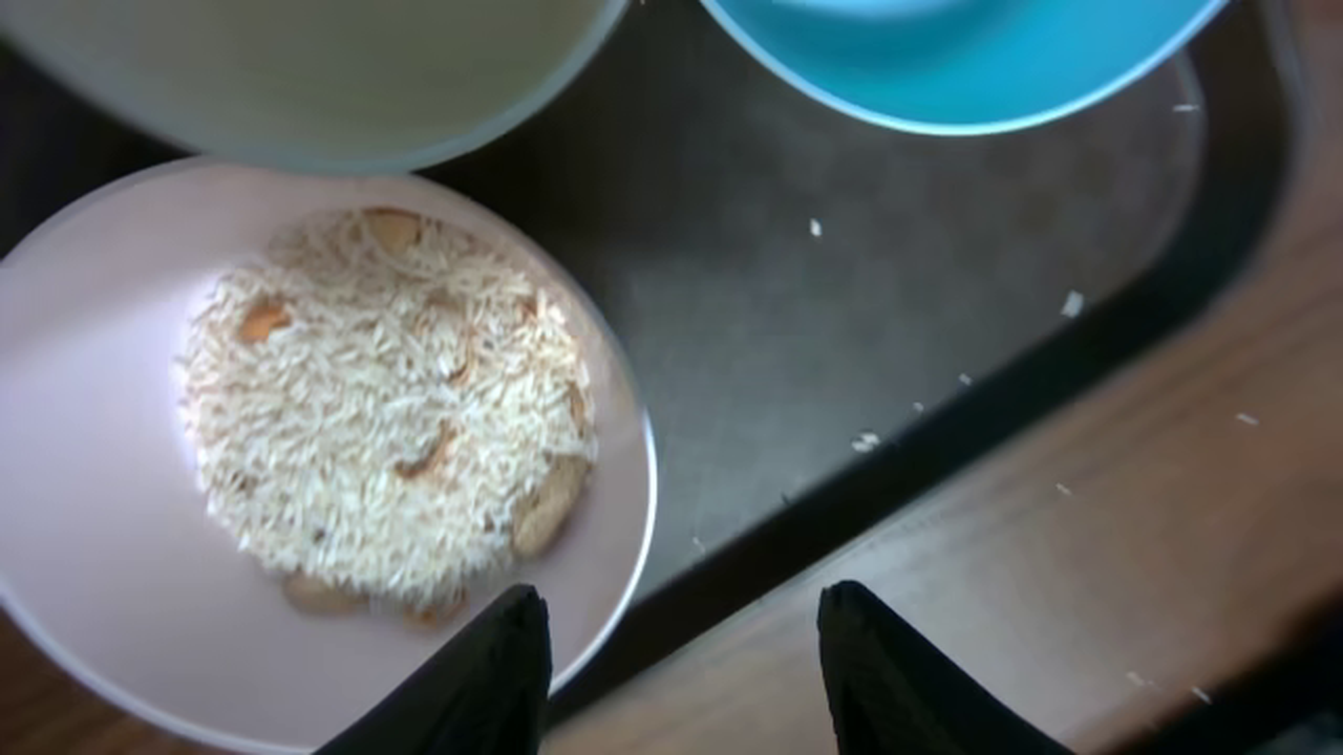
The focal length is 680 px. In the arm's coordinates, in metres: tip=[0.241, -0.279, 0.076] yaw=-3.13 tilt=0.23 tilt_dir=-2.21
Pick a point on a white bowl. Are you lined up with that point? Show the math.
White bowl: pixel (137, 596)
Going straight down, the gripper lands at: (646, 503)
Error right in the image ≈ -0.099 m
Error up in the image ≈ -0.020 m
Image right, in the arm's axes = (cos(yaw), sin(yaw)) = (cos(-3.13), sin(-3.13)) = (-1.000, -0.012)
Image up, in the arm's axes = (-sin(yaw), cos(yaw)) = (0.012, -1.000)
Move = error right × image right + error up × image up = -0.099 × (-1.000, -0.012) + (-0.020) × (0.012, -1.000) = (0.099, 0.021) m
New position = tip + move = (0.241, -0.279) + (0.099, 0.021) = (0.340, -0.258) m
Length of the move = √(0.099² + 0.021²) = 0.101 m
Lined up (within 0.02 m)? 0.101 ≥ 0.02, so no
